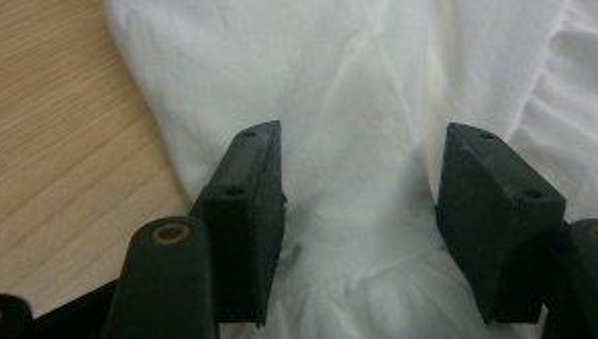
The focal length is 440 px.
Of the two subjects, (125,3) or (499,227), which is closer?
(499,227)

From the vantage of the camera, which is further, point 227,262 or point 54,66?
point 54,66

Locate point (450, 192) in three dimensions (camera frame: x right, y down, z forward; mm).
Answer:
(32, 5, 92)

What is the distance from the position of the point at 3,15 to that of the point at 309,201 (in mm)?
114

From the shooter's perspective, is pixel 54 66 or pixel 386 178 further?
pixel 54 66

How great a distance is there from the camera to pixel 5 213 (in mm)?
111

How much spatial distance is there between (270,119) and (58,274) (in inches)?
2.45

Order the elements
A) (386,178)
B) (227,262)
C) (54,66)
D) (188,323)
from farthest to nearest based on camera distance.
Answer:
1. (54,66)
2. (386,178)
3. (227,262)
4. (188,323)

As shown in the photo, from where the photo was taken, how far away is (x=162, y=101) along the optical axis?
0.11m

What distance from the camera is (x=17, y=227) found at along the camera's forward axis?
0.361 ft

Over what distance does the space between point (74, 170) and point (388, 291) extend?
8.5 centimetres

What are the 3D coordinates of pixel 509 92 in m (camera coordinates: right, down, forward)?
(0.065, -0.024, 0.131)

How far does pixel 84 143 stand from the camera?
122mm

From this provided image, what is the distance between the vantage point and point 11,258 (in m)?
0.11

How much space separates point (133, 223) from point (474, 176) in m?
0.08

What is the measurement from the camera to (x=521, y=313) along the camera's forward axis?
0.07 m

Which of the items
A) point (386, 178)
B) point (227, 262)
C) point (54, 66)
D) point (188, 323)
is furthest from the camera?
point (54, 66)

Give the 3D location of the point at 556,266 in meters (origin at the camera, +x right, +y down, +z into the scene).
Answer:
(0.041, 0.015, 0.069)

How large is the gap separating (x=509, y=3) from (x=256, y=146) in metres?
0.12

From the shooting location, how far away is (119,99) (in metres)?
0.13

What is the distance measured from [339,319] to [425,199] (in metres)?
0.03

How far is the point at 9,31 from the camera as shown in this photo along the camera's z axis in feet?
0.44

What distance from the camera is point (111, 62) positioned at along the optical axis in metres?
0.13
